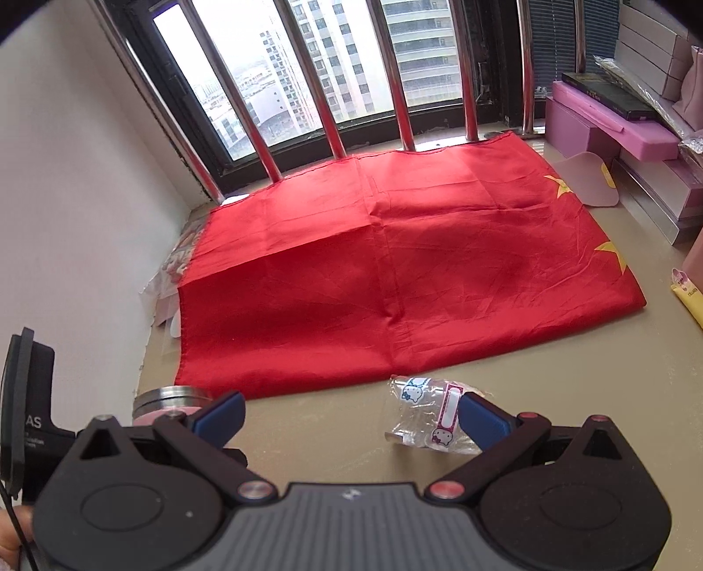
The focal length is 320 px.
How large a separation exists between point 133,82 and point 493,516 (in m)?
0.79

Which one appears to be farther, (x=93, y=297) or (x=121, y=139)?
(x=121, y=139)

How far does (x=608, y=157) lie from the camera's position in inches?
15.40

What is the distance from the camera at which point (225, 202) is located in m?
0.60

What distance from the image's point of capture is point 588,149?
39.7 cm

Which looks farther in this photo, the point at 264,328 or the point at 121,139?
the point at 121,139

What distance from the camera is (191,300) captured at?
1.498ft

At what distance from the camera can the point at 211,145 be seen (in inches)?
23.77

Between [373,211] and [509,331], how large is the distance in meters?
0.24

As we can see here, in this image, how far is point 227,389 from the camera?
1.291 ft

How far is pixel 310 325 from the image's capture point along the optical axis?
0.41 metres

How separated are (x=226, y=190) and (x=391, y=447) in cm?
65.7

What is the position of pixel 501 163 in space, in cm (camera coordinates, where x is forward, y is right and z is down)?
(48.3, 26.0, -27.0)

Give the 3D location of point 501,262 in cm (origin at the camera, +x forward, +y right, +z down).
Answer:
(37.8, 18.8, -7.0)

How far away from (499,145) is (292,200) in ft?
1.31

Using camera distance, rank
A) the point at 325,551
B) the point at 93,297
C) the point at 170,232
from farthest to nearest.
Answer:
the point at 170,232 → the point at 93,297 → the point at 325,551

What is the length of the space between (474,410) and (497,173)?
49.4 centimetres

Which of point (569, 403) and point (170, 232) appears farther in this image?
point (170, 232)

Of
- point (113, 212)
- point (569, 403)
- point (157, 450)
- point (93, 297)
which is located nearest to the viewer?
point (157, 450)

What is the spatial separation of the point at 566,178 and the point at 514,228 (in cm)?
18.7

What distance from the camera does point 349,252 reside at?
16.43 inches

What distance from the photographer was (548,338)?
319 mm

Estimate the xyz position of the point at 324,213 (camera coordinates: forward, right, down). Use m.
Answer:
(0.464, -0.042, -0.155)
